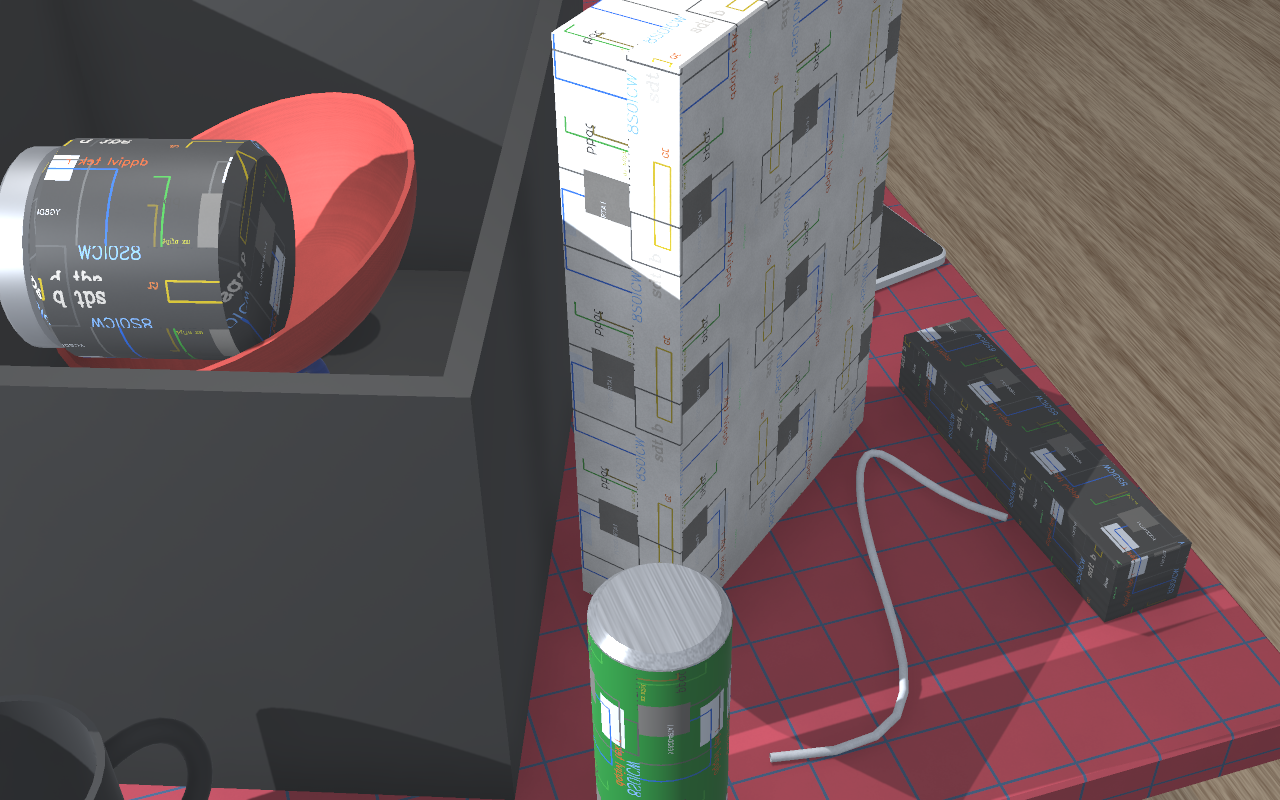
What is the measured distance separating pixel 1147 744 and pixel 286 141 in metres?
0.482

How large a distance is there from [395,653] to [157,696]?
10.6cm

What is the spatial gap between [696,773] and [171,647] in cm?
21.2

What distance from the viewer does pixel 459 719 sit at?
63.4cm

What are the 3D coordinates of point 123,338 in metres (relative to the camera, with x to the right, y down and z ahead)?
(-0.204, -0.024, 0.618)

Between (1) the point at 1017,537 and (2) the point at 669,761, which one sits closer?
(2) the point at 669,761

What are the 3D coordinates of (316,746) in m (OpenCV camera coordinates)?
(-0.134, 0.144, 0.651)

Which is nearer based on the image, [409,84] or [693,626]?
[693,626]

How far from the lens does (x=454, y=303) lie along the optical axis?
943mm

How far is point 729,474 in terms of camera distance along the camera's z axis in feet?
2.357

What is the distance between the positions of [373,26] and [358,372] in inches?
7.61

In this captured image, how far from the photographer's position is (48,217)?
0.600 metres

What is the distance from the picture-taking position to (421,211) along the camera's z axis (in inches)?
37.16

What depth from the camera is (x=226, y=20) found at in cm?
87.2

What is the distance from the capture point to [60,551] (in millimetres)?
587

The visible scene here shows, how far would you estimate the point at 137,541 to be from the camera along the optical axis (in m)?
0.581

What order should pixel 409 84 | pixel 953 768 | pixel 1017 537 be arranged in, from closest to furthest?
pixel 953 768 → pixel 1017 537 → pixel 409 84
